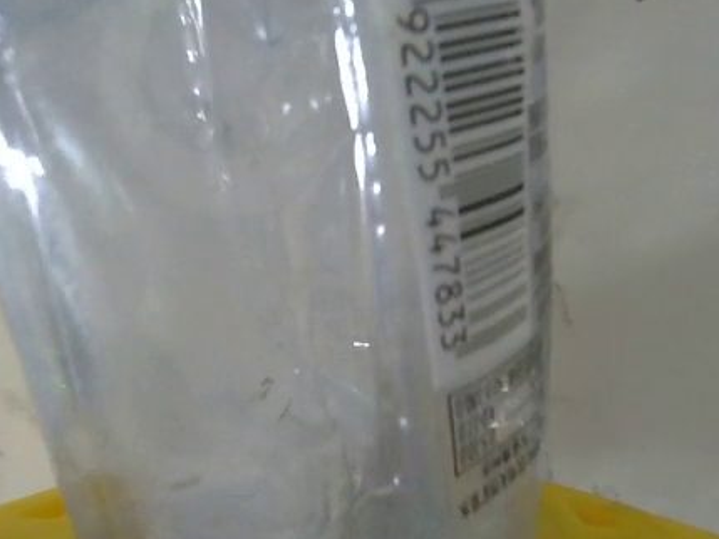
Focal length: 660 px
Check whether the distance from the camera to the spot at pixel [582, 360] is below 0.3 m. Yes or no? yes
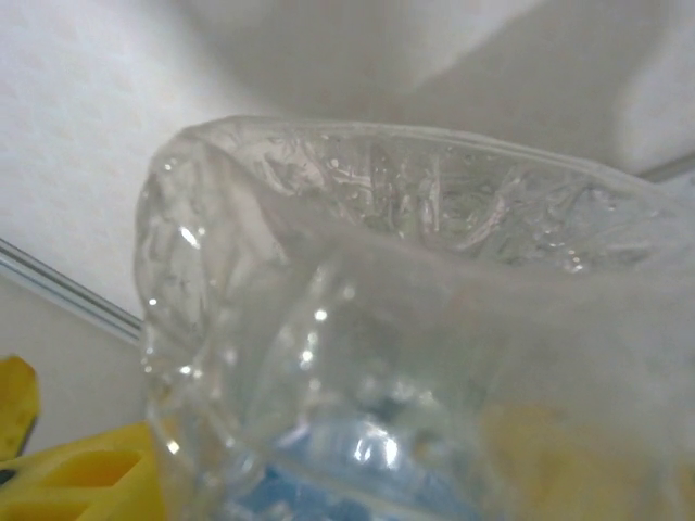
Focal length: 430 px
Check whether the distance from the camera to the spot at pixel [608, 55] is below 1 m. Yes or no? yes
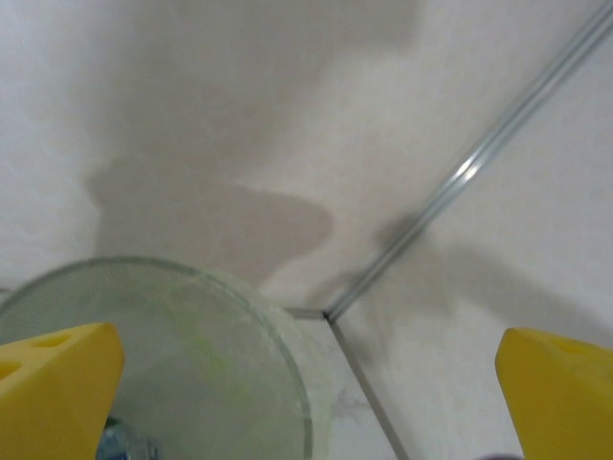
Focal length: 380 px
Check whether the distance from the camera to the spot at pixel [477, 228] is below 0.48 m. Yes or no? no
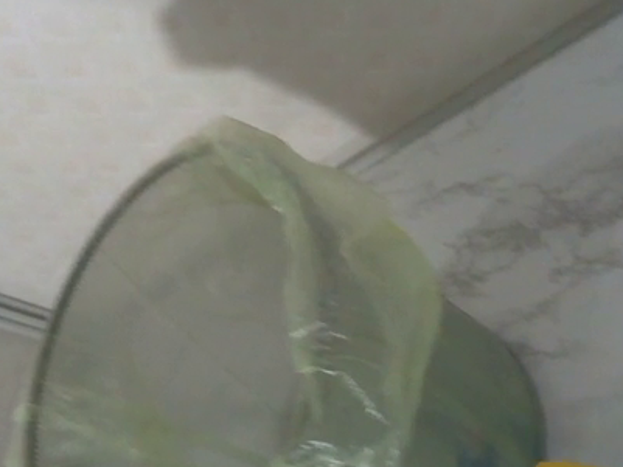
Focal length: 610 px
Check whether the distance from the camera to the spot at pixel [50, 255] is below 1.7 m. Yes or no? yes
